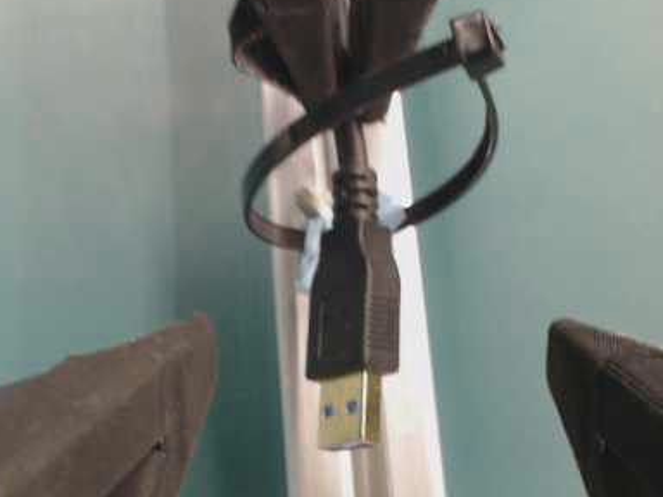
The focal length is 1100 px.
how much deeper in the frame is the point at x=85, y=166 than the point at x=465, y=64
3.9 inches.

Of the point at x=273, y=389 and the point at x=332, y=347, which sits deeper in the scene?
The point at x=273, y=389.

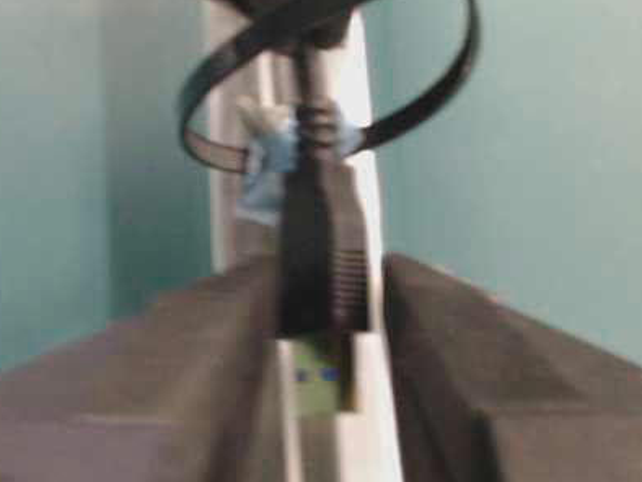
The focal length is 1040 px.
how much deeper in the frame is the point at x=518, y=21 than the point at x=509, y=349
5.3 inches.

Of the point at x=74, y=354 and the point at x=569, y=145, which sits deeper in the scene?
The point at x=569, y=145.

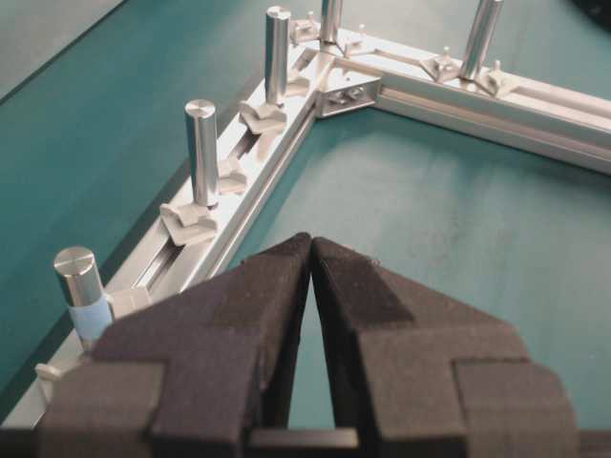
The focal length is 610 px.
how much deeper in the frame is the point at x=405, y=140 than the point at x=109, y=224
2.4 inches.

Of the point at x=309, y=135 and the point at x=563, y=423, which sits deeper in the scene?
The point at x=309, y=135.

